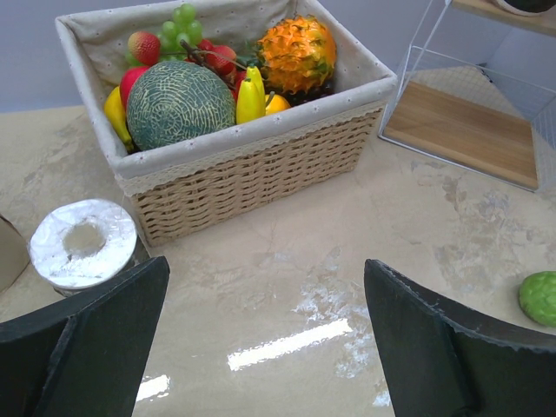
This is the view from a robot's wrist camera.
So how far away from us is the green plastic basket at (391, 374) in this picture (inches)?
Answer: This image doesn't seem to have a green plastic basket in it.
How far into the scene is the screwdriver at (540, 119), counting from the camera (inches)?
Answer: I can't find the screwdriver in this picture.
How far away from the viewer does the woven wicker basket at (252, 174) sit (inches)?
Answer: 16.7in.
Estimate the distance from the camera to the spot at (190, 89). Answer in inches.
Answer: Its depth is about 13.2in.
